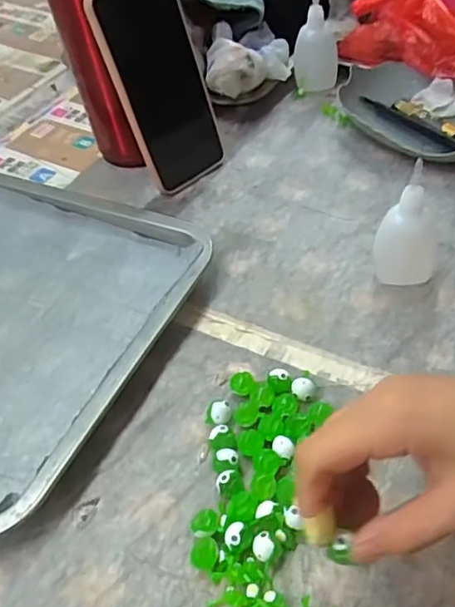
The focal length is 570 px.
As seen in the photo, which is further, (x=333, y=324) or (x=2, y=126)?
(x=2, y=126)

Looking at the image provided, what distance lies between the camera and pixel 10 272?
0.471m

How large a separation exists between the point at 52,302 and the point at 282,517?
24.5 centimetres

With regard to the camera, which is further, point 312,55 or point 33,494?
point 312,55

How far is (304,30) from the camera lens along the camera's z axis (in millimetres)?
575

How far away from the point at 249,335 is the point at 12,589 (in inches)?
8.04

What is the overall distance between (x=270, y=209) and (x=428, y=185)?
141mm

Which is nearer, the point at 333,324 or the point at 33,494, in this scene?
the point at 33,494

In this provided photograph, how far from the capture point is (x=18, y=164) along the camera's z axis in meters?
0.577

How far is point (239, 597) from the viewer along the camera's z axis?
284 mm

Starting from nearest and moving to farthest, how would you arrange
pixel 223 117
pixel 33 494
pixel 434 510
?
pixel 434 510 < pixel 33 494 < pixel 223 117

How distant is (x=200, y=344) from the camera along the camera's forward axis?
403mm

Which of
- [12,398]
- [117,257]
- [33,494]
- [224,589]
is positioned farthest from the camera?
[117,257]

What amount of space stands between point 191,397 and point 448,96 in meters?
0.386

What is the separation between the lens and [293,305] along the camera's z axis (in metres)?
0.418

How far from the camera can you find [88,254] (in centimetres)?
47.4

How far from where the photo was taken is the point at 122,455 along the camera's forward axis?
0.354 m

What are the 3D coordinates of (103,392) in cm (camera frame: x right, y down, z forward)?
(-7.6, 5.6, 36.2)

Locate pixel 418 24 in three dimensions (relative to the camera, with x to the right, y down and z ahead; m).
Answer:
(0.186, -0.271, 0.546)

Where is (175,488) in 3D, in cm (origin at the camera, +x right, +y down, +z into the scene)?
(-2.9, 10.8, 33.5)

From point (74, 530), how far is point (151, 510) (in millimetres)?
44

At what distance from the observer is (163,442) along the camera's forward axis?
354mm

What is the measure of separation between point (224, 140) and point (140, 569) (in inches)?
16.05
